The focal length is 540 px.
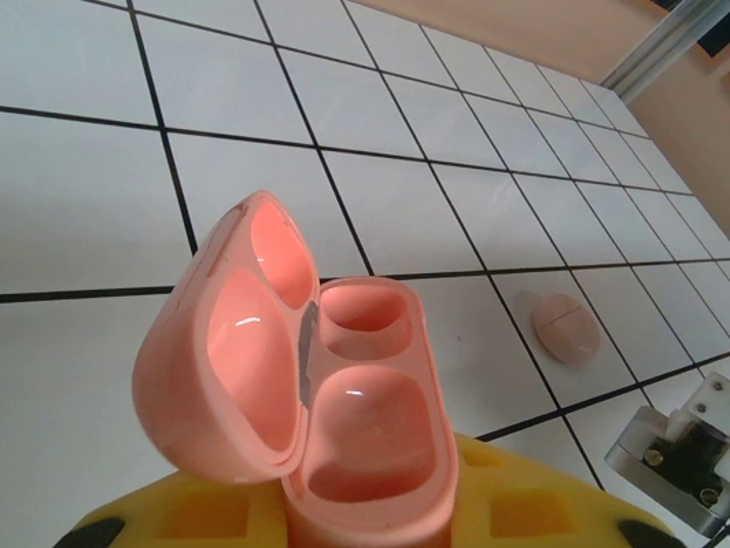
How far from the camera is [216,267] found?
7.0cm

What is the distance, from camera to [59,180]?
23.9 centimetres

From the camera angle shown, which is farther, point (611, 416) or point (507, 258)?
point (507, 258)

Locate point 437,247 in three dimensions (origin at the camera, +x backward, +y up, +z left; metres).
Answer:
(-0.358, 0.017, -0.047)

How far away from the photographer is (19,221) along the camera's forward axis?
21.9 centimetres

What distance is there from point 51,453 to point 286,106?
25.2 centimetres

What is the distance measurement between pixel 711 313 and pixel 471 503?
0.57 meters

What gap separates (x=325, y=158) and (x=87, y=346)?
0.635 feet

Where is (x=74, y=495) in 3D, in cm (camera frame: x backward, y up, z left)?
(-17.8, -7.3, 9.6)

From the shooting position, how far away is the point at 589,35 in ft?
2.42

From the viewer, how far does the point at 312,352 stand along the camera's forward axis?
3.29 inches

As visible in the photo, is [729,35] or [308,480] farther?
[729,35]

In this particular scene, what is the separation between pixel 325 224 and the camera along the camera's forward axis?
12.37 inches

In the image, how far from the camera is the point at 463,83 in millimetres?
527

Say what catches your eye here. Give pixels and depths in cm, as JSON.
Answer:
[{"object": "charging case", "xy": [361, 412], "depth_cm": 7.6}]

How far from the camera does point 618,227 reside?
53.0 cm

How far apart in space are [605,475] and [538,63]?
0.60 metres

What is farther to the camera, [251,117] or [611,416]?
[611,416]
